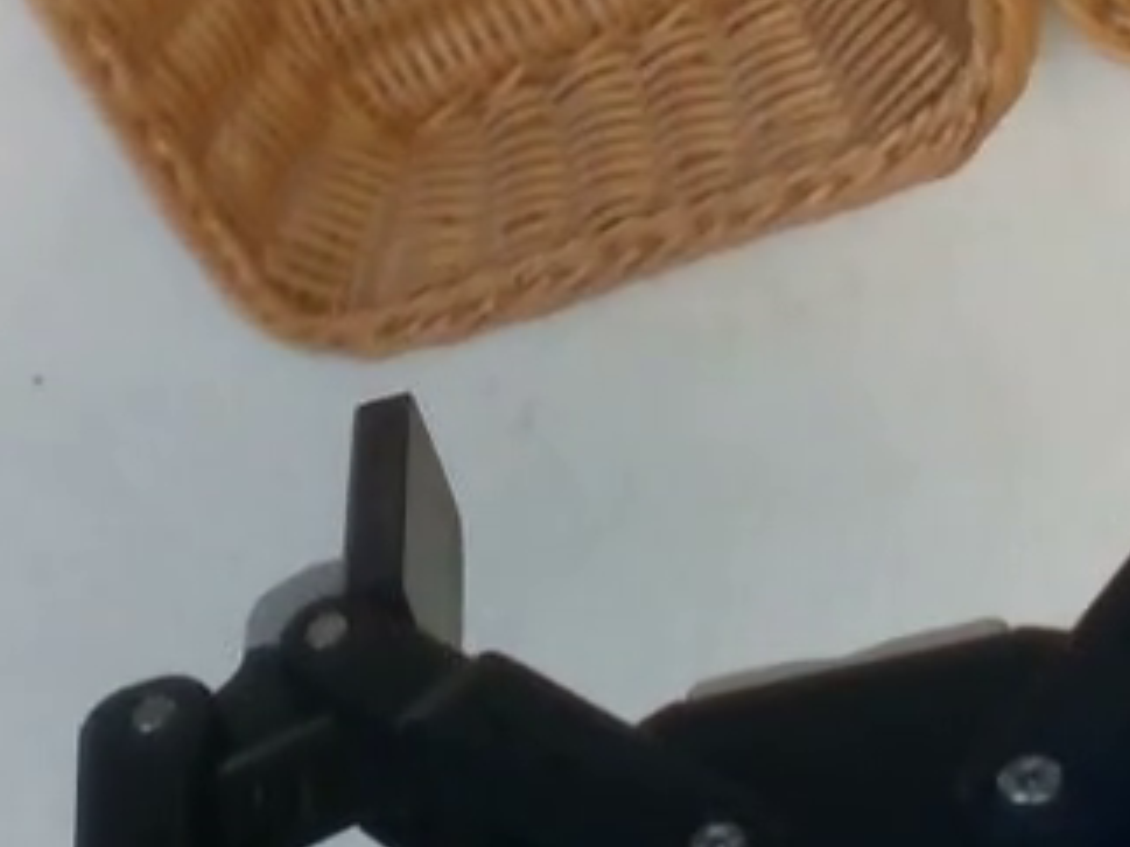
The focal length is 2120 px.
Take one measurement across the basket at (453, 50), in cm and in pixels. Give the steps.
Physical span ~ 20.2 cm
Edge pixels: (75, 61), (1026, 61)
Apparent span = 1026 - 75 = 951 px
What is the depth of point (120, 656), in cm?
67.0
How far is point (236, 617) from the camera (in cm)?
65.5
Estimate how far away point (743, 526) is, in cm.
62.2
